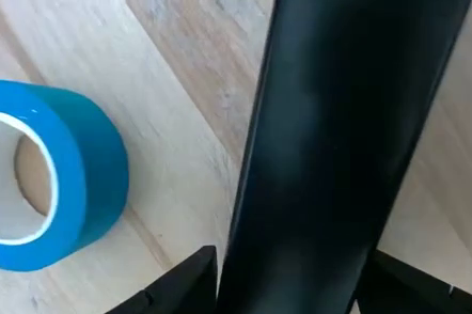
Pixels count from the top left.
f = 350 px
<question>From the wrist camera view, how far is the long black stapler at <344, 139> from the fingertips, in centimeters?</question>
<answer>5.1cm</answer>
